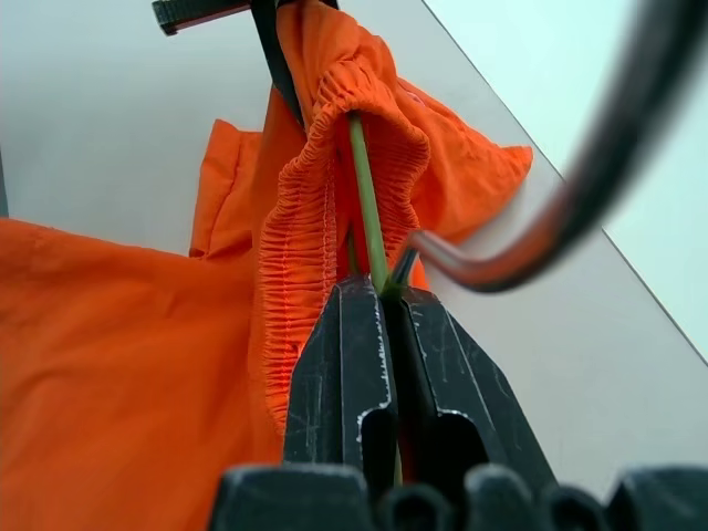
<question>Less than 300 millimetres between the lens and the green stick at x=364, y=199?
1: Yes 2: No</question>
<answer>1: Yes</answer>
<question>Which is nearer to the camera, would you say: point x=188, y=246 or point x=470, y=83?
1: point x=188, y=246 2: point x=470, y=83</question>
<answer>1: point x=188, y=246</answer>
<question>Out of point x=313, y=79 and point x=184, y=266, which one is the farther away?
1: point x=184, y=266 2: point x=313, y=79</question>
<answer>1: point x=184, y=266</answer>
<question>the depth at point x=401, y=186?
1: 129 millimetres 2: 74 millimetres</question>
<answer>1: 129 millimetres</answer>
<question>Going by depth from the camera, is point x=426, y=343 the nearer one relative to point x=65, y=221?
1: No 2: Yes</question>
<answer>2: Yes</answer>
